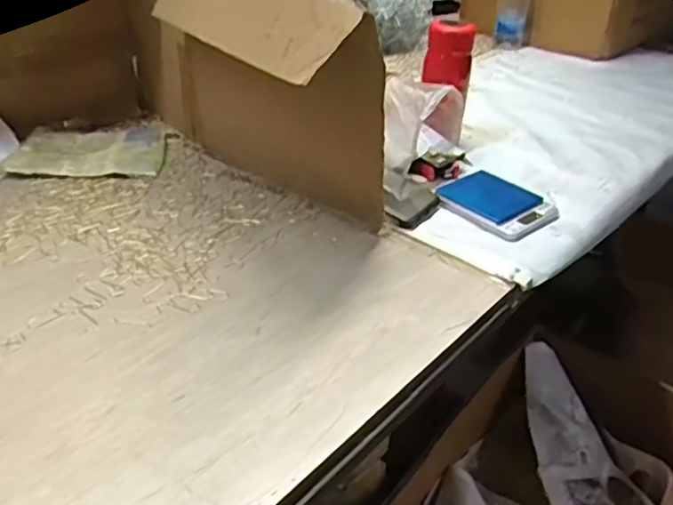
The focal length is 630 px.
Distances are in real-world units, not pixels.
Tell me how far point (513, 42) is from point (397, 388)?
1.241 metres

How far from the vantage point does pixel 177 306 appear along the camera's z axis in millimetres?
612

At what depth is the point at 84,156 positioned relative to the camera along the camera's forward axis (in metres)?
0.868

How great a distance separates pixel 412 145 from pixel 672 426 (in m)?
0.648

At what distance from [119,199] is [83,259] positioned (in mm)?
131

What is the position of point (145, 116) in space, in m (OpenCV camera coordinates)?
(-0.314, -0.224, 1.028)

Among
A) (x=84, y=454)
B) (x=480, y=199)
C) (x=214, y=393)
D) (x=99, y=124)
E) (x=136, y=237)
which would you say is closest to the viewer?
(x=84, y=454)

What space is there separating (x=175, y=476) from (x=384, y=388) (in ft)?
0.606

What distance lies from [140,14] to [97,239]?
45.7cm

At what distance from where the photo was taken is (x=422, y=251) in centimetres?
70.4

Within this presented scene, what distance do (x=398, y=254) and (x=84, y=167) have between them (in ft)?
1.484

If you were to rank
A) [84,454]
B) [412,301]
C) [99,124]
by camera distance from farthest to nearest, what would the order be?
[99,124], [412,301], [84,454]

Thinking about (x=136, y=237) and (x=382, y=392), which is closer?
(x=382, y=392)

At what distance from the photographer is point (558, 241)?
74.4cm

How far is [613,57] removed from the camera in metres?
1.299

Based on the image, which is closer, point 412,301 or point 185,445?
point 185,445

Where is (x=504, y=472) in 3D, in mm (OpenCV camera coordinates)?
(271, 354, 1007)

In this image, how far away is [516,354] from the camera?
3.530 feet

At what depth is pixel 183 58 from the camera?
2.904 feet

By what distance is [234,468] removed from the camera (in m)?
0.457

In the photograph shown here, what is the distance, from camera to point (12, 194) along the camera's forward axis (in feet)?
2.598

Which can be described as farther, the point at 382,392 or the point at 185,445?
the point at 382,392

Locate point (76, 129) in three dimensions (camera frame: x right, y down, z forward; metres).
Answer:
(-0.408, -0.193, 0.982)
